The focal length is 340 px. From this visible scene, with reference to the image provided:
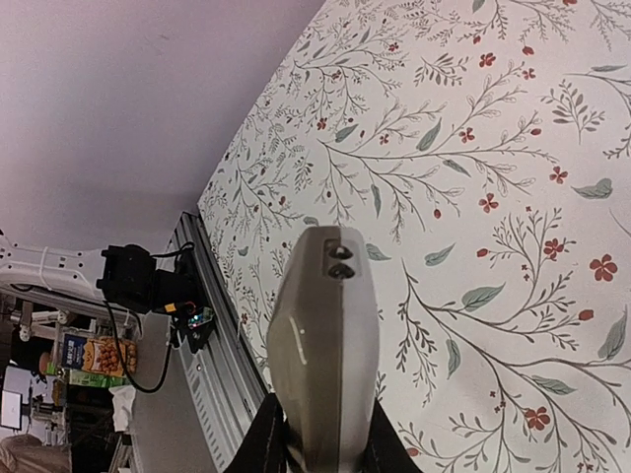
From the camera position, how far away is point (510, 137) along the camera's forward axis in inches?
8.36

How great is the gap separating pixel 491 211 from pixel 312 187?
0.668 ft

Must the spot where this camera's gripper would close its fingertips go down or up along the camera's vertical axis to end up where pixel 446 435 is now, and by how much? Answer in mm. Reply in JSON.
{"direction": "down", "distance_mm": 81}

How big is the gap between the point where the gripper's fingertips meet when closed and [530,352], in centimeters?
14.7

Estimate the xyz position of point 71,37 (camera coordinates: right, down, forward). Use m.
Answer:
(-0.414, -0.331, 0.393)

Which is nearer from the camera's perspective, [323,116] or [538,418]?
[538,418]

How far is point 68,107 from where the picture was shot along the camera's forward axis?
0.455 metres

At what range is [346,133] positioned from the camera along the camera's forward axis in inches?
13.82

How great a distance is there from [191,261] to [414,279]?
414mm

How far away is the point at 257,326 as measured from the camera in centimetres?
36.6

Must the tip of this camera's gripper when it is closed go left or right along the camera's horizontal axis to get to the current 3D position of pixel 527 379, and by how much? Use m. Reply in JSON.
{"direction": "right", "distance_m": 0.125}

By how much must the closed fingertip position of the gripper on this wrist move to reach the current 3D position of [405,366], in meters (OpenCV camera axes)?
(0.063, 0.043, 0.132)

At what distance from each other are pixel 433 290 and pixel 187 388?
40.5 centimetres

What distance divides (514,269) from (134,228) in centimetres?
68.1

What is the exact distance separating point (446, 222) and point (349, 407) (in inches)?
8.08

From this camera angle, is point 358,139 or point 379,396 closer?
point 379,396

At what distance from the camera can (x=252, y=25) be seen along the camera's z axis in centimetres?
53.4

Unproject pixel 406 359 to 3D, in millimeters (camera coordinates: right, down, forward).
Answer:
(65, 91, 227)

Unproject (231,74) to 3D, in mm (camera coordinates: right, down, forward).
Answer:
(-161, -300, 570)

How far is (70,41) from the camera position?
15.58 inches

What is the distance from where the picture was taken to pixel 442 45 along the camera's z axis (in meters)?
0.283

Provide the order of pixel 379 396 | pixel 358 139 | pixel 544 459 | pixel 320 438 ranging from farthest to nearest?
pixel 358 139 → pixel 379 396 → pixel 544 459 → pixel 320 438

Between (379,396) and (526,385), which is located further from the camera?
(379,396)

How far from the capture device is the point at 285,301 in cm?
6.3

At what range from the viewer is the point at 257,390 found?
336 millimetres

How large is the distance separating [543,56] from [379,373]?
0.286m

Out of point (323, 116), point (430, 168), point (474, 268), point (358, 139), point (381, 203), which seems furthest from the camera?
point (323, 116)
